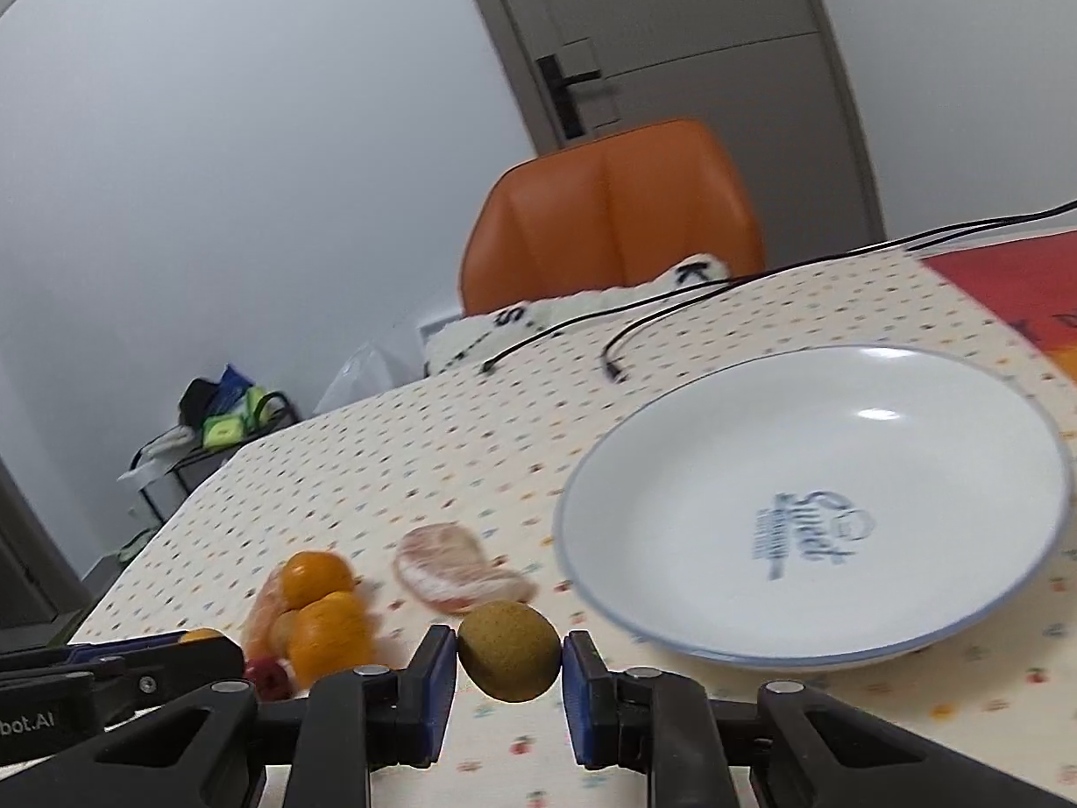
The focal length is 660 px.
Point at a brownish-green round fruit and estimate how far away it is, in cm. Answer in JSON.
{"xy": [508, 650], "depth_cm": 12.9}
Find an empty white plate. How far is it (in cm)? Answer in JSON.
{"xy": [889, 434], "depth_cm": 26.4}
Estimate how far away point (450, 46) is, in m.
1.432
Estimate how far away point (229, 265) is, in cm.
180.7
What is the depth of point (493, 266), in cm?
95.4
